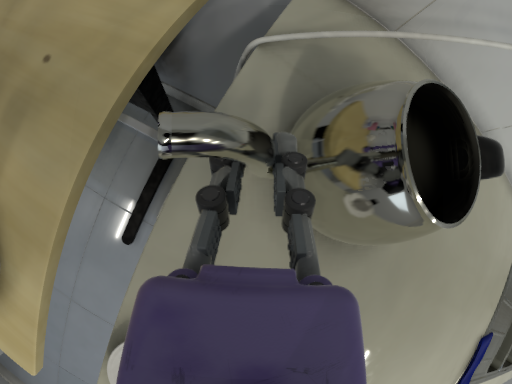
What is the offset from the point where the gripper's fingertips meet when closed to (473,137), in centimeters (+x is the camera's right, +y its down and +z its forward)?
(15.1, -2.0, -1.4)

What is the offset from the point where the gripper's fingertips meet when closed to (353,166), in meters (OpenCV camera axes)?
(0.053, 0.004, -0.003)

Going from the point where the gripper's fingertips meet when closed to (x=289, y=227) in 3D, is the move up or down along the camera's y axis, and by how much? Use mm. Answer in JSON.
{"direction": "down", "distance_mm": 33}

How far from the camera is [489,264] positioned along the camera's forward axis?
305mm

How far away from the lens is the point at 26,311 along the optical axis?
0.565 feet

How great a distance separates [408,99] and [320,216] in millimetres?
101

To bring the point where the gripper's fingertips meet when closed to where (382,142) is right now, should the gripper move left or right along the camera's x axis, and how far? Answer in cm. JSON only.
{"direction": "right", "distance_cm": 6.4}

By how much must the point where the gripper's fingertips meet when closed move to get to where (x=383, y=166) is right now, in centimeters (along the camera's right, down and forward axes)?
(6.4, 0.5, -1.9)

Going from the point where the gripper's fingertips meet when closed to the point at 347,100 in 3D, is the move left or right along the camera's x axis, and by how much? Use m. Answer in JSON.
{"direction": "right", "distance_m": 0.057}

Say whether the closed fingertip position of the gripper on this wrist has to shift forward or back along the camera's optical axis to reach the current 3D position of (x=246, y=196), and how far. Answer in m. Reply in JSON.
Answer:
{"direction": "forward", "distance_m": 0.083}

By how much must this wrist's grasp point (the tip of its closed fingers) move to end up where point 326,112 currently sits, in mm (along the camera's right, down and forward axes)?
(47, -36, 23)

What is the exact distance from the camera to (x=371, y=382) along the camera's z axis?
24.6 cm

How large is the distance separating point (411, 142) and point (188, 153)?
230mm

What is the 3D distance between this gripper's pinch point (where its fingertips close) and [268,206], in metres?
0.093

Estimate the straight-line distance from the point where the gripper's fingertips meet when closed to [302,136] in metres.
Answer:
0.058

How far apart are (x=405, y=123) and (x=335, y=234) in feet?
0.337

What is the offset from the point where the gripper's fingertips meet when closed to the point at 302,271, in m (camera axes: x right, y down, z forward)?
(0.014, 0.046, -0.050)

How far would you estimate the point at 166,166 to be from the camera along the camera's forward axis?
967 mm

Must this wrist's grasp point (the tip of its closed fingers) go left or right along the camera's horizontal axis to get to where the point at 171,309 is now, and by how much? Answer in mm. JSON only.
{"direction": "left", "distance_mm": 23}

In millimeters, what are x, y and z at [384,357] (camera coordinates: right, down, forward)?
(184, 236, 248)
